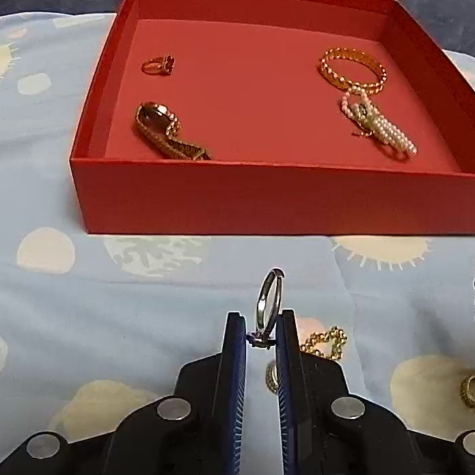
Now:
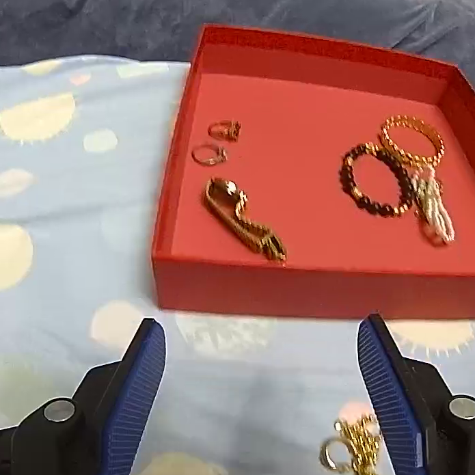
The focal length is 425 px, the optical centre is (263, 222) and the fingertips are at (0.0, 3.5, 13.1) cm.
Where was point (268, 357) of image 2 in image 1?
[201, 274]
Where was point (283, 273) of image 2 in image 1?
[211, 171]
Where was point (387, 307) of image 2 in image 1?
[331, 221]
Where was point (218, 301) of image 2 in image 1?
[146, 216]
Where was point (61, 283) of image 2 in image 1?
out of view
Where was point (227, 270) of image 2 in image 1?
[151, 169]
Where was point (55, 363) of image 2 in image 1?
out of view
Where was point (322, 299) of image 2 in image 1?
[258, 208]
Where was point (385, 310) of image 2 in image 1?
[328, 226]
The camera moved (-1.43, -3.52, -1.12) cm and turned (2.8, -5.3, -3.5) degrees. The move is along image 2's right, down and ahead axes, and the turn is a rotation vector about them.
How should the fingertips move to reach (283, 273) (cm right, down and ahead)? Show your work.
Match in image 1: (211, 171)
Lens distortion: small
Corrected for the turn = (211, 171) rotated by (-2.8, 5.3, 3.5) degrees = (253, 190)
Parallax in y = 190 - 273 = -83 px
Pixels from centre = 190 - 222 = -32 px
Depth = (focal length * move down - pixels from centre * move ahead) / parallax = (425 * (-3.52) - (-32) * (-1.12)) / (-83) = (-1496 - 35.84) / (-83) = -1531.84 / (-83) = 18.5 cm
Right of the camera = (x - centre x) * depth / focal length = (283 - 263) * 18.5 / 425 = 0.9 cm
Down from the camera = (y - centre y) * depth / focal length = (273 - 222) * 18.5 / 425 = 2.2 cm
Offset = (right, down, depth) - fingertips = (0.9, 2.2, 18.5) - (0.0, 3.5, 13.1) = (0.9, -1.3, 5.4) cm
If I closed now, would that point be between the fingertips? no
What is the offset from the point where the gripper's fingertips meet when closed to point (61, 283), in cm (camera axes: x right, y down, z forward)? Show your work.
Match in image 1: out of view, so can't triangulate
Depth ≈ 20.8 cm
Right of the camera ≈ -10.9 cm
Down from the camera ≈ 3.3 cm
Offset = (right, down, depth) - fingertips = (-10.9, 3.3, 20.8) - (0.0, 3.5, 13.1) = (-10.9, -0.2, 7.7) cm
If I closed now, would that point be between the fingertips? no
